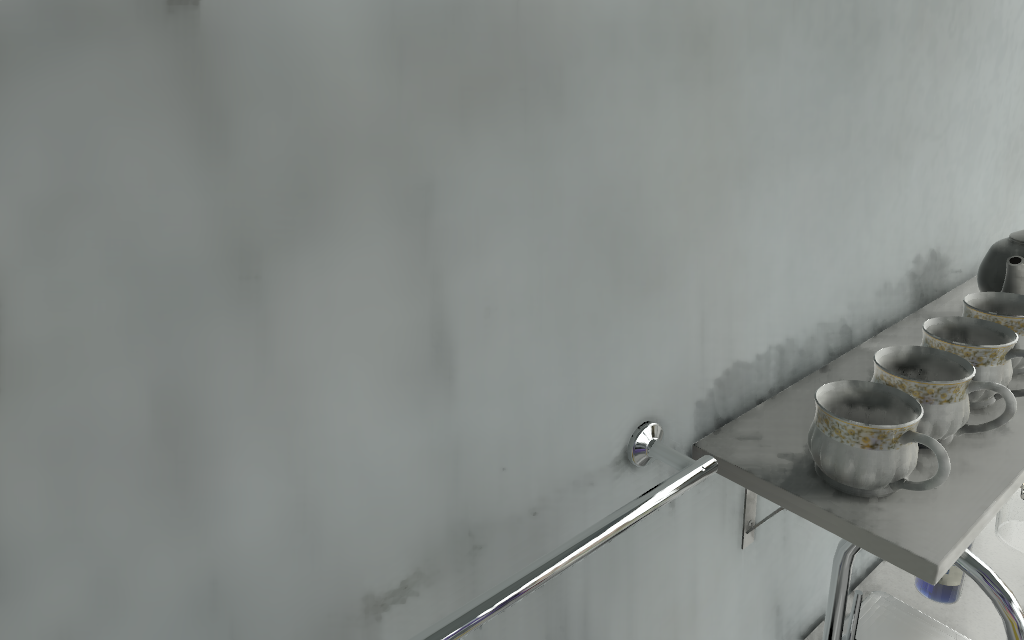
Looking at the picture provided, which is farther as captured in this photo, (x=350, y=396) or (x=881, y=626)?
(x=881, y=626)

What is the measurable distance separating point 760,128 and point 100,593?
641 millimetres

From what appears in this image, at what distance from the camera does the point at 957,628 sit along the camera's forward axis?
3.233 feet

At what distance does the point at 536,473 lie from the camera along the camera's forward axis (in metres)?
0.531

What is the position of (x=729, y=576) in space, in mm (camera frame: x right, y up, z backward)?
(285, -336, -797)

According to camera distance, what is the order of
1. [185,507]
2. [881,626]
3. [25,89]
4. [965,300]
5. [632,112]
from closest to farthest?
[25,89] → [185,507] → [632,112] → [965,300] → [881,626]

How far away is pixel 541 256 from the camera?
47.3 centimetres

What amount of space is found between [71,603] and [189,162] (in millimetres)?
251

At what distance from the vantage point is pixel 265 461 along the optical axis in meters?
0.382

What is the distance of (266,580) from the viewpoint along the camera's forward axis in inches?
15.84

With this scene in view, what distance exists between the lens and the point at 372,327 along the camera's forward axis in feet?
1.321

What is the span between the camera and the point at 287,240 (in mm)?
356

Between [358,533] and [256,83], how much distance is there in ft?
0.992

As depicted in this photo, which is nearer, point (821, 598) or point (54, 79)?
point (54, 79)

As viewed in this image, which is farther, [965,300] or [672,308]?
[965,300]

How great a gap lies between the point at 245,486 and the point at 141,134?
0.211 meters

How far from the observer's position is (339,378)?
1.304 feet

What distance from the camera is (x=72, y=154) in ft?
0.944

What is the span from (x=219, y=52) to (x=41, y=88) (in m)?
0.080

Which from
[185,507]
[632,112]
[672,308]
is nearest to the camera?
[185,507]

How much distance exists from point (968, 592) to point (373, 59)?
1.273 meters

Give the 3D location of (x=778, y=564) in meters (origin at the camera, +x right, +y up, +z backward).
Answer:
(0.386, -0.354, -0.879)

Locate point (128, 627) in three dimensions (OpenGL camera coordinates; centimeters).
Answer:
(-22.5, -18.1, -35.7)
